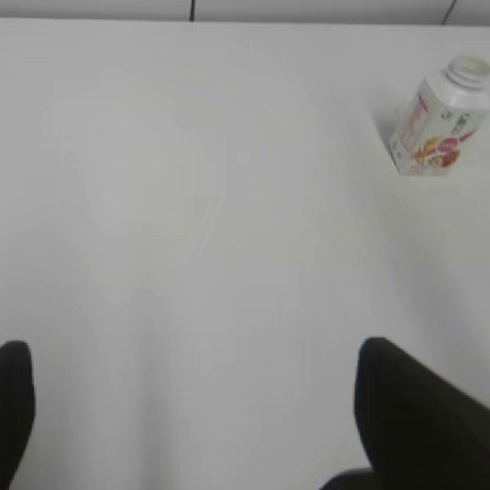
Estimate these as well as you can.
how wide the single bottle is? I need it in centimeters. 5.6 cm
How far away does the single bottle sit from the point where this was shot? I need it in centimeters. 40.9 cm
